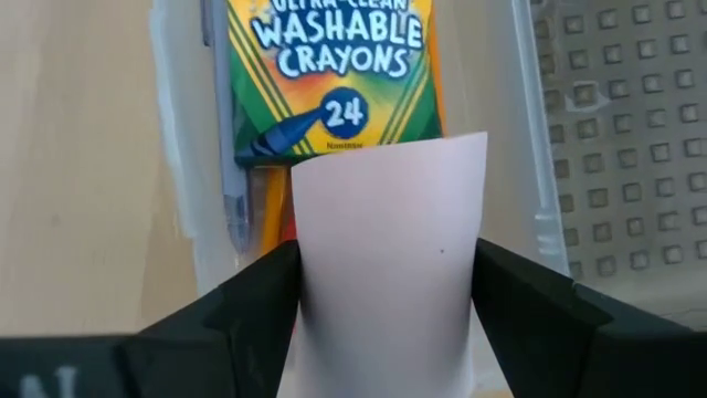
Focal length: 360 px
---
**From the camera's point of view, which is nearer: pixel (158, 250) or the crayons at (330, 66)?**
crayons at (330, 66)

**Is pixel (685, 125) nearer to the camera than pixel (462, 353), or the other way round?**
pixel (462, 353)

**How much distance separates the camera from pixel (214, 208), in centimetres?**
14.9

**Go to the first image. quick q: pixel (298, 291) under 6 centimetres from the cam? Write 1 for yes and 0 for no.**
0

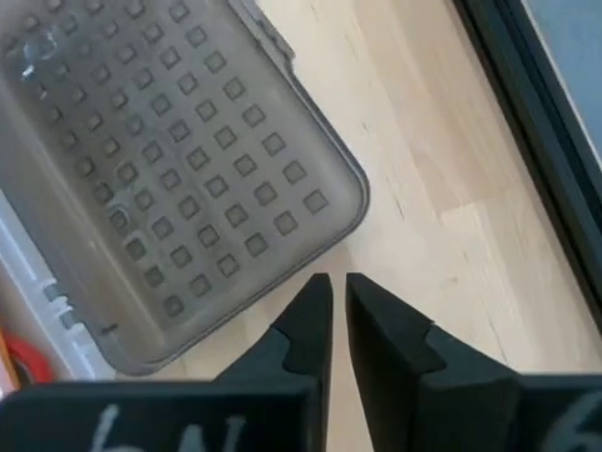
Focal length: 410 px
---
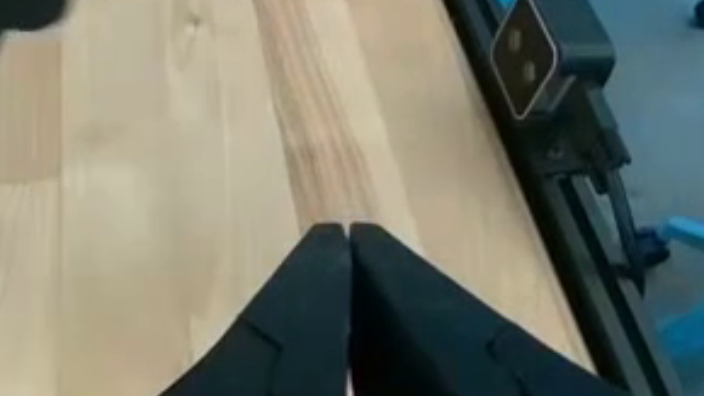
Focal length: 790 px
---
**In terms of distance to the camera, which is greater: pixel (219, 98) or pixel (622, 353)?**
pixel (219, 98)

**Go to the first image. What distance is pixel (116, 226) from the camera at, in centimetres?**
14.2

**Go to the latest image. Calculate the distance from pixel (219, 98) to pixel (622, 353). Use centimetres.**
19.4

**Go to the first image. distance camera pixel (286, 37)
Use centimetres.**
11.2

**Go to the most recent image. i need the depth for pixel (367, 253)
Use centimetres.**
9.6

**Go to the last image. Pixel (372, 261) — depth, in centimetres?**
9.3

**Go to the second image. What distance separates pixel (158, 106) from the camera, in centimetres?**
21.7

